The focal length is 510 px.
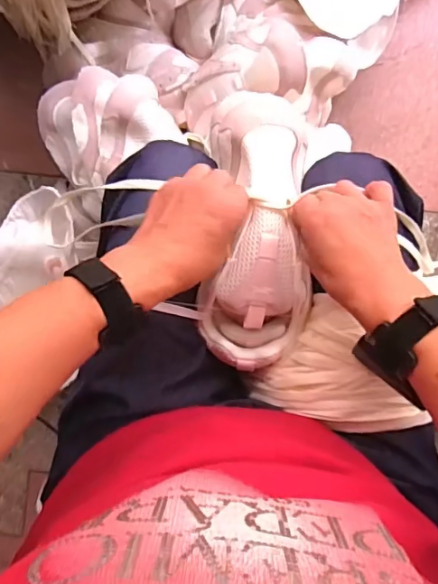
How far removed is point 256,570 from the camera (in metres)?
0.188

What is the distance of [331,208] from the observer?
387mm

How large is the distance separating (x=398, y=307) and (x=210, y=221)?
143 millimetres

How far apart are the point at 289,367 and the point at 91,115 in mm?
439

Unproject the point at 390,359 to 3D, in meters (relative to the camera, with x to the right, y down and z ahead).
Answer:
(0.115, 0.045, 0.338)

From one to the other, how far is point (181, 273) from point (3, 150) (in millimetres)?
702

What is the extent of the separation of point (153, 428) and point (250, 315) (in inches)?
4.86

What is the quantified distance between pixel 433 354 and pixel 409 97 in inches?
26.58

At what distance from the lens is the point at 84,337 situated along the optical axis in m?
0.323

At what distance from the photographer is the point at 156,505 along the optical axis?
0.233 meters

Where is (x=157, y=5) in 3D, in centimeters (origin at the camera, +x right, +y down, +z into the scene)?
(-9.1, -43.1, 75.1)

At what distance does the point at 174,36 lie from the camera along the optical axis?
2.615ft

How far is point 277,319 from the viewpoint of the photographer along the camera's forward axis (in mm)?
476

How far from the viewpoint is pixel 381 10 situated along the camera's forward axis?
0.702 m

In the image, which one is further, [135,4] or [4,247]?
[135,4]

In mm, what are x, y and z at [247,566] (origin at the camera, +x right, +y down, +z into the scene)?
(11, 100, 189)

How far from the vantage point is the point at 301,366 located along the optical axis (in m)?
0.449

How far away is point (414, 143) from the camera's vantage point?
33.71 inches

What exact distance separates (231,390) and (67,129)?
442 mm
